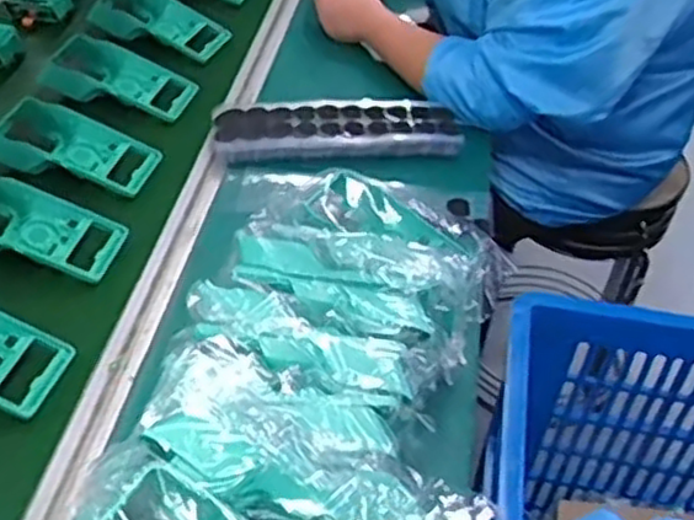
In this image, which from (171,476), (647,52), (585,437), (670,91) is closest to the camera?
(171,476)

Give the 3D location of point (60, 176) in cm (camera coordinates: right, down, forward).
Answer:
(-31.8, -9.3, 93.5)

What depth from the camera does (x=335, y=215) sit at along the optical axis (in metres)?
0.905

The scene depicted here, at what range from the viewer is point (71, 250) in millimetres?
844

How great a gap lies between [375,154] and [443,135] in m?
0.085

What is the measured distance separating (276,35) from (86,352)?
58.7cm

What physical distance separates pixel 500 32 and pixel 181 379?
2.082 feet

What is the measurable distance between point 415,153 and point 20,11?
0.616 m

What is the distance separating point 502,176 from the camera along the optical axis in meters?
1.241

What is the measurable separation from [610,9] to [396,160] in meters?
0.300

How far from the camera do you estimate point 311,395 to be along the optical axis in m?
0.642

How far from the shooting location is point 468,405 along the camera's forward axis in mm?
735

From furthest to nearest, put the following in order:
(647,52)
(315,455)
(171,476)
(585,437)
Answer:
(647,52) > (585,437) > (315,455) > (171,476)

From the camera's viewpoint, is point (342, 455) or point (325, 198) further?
point (325, 198)

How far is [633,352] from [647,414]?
3.81 inches

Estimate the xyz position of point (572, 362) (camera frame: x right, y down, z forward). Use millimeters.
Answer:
(228, 103, 851)

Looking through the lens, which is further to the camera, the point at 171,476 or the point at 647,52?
the point at 647,52

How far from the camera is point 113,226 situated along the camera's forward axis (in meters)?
0.878

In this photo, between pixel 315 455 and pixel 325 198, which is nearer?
pixel 315 455

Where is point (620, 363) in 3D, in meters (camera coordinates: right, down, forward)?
(0.272, 0.103, 0.835)

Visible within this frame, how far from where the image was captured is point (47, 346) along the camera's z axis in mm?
752

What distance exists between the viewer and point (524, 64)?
99.6cm

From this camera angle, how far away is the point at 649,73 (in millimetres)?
1119
